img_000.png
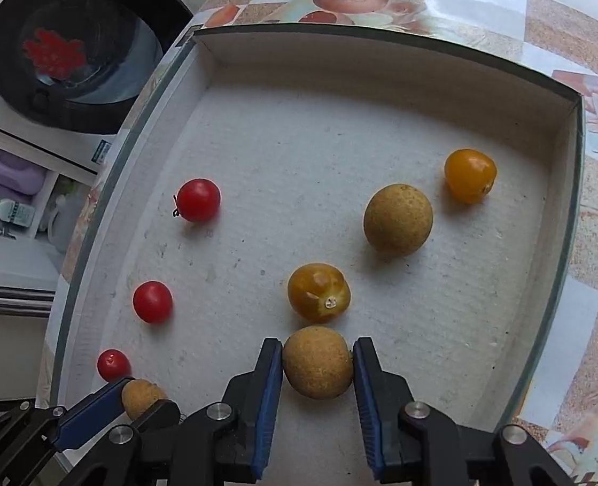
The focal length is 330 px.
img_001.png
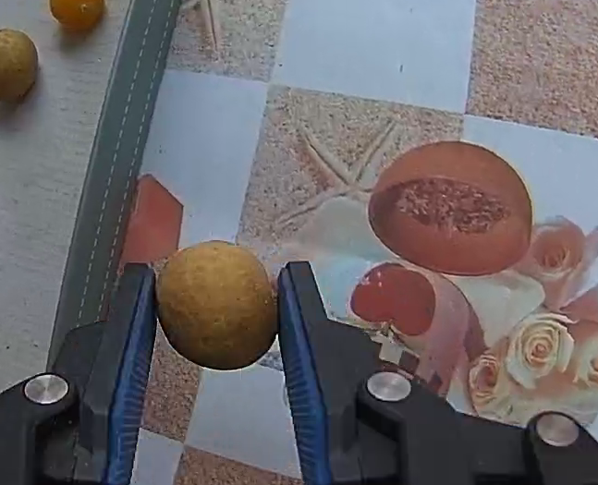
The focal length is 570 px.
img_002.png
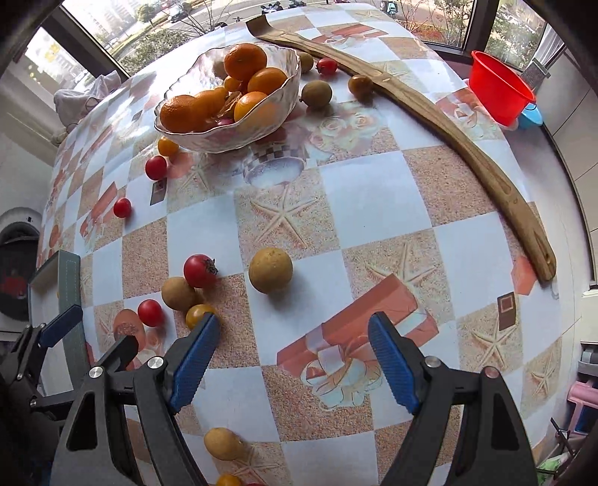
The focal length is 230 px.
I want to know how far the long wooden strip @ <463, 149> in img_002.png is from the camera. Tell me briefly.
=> 13 centimeters from the camera.
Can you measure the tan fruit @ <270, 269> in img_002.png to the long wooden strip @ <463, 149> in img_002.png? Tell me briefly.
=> Close to 17 centimeters.
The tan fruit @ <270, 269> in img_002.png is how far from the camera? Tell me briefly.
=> Close to 13 centimeters.
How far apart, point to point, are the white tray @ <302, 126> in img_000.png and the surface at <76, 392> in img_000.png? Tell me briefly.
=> Close to 22 centimeters.
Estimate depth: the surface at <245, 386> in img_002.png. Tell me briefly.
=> Roughly 14 centimeters from the viewpoint.
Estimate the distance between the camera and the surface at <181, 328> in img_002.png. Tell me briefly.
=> I'd say 15 centimeters.
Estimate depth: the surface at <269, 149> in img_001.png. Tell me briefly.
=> That's 19 centimeters.
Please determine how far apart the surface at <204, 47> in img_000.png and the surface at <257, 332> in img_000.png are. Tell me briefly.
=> approx 17 centimeters
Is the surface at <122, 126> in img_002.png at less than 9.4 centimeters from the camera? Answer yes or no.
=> no
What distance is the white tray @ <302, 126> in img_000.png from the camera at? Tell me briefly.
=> About 16 centimeters from the camera.
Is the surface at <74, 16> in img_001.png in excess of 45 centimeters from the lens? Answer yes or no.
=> no
